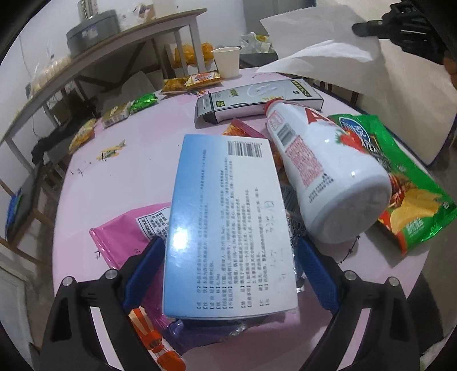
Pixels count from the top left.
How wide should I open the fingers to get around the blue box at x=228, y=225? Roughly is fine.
Just about 7 cm.
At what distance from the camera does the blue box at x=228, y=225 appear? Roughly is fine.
It's 9 cm away.
